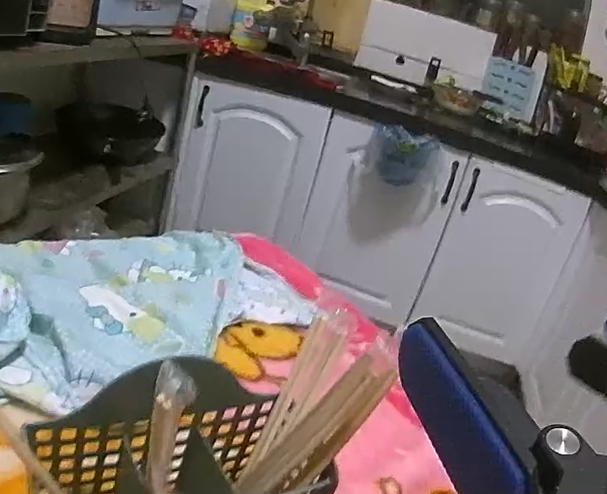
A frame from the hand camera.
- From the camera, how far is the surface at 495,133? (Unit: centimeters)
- 149.0 cm
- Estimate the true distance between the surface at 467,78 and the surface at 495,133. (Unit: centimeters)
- 40.8 cm
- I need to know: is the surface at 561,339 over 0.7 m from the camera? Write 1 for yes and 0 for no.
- 1
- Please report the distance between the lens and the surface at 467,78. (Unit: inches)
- 70.7 in
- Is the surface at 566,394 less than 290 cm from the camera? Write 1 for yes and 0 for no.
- 1
